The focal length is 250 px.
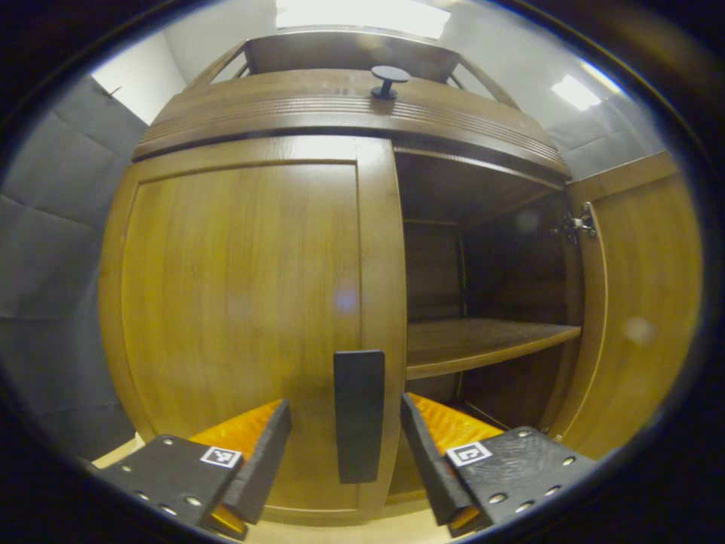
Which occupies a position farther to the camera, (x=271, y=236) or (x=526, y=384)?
(x=526, y=384)

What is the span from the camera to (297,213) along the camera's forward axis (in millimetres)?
172

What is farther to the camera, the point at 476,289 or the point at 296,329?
the point at 476,289

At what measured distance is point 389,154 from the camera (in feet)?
0.634

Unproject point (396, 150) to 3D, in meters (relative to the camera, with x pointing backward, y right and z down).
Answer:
(-0.210, 0.036, -0.135)

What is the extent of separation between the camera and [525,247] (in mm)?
383

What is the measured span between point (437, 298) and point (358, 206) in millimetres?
434

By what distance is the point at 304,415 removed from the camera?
150 mm

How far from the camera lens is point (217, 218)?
16.0cm

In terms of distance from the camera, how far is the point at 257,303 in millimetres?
156

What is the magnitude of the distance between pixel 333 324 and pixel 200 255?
117mm

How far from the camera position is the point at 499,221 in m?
0.448

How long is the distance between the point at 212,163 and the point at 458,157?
24.7cm

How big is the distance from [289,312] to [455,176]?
0.263 m

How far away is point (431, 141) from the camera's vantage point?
20.6 centimetres

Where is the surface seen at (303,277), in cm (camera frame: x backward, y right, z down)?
(-16.6, -4.1, 0.5)
